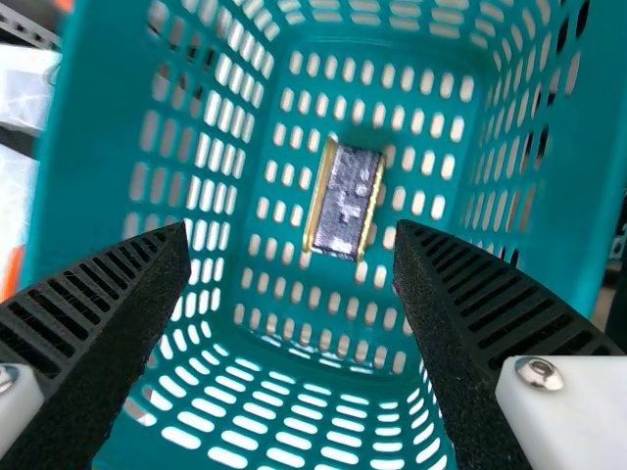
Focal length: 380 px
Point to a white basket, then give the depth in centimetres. No white basket in this image.
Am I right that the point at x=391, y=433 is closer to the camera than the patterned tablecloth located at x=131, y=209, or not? No patterned tablecloth in view.
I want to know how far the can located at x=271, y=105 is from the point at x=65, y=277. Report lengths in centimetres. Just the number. Not in this picture.
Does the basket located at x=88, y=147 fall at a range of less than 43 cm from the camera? Yep.
